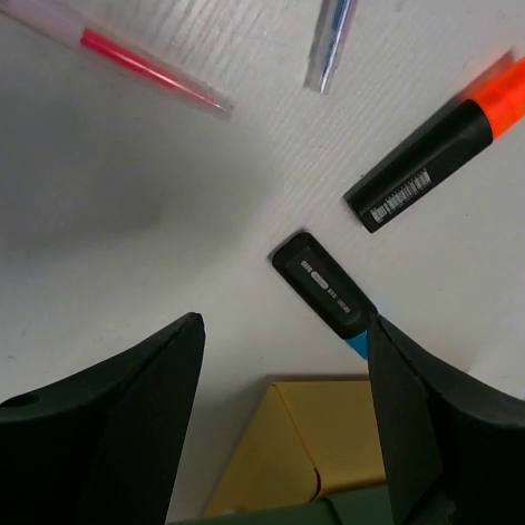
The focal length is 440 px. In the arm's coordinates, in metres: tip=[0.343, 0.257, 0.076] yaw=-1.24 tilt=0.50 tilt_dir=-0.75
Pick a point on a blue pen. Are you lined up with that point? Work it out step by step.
Blue pen: at (322, 71)
Going straight down, the gripper lands at: (226, 230)
Gap right in the image ≈ 0.045 m
Gap up in the image ≈ 0.063 m
Image right, in the arm's axes = (cos(yaw), sin(yaw)) = (cos(-1.24), sin(-1.24)) = (0.325, -0.946)
Image up, in the arm's axes = (-sin(yaw), cos(yaw)) = (0.946, 0.325)
Move = gap right × image right + gap up × image up = 0.045 × (0.325, -0.946) + 0.063 × (0.946, 0.325) = (0.074, -0.022) m
Target = tip + move = (0.343, 0.257) + (0.074, -0.022) = (0.417, 0.235) m
Length of the move = √(0.074² + (-0.022)²) = 0.077 m
Lined up (within 0.02 m)? 0.077 ≥ 0.02, so no
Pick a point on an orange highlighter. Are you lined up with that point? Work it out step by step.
Orange highlighter: at (429, 156)
Going straight down, the gripper lands at: (226, 230)
Gap right in the image ≈ 0.094 m
Gap up in the image ≈ 0.025 m
Image right, in the arm's axes = (cos(yaw), sin(yaw)) = (cos(-1.24), sin(-1.24)) = (0.325, -0.946)
Image up, in the arm's axes = (-sin(yaw), cos(yaw)) = (0.946, 0.325)
Move = gap right × image right + gap up × image up = 0.094 × (0.325, -0.946) + 0.025 × (0.946, 0.325) = (0.054, -0.081) m
Target = tip + move = (0.343, 0.257) + (0.054, -0.081) = (0.397, 0.176) m
Length of the move = √(0.054² + (-0.081)²) = 0.097 m
Lined up (within 0.02 m)? 0.097 ≥ 0.02, so no
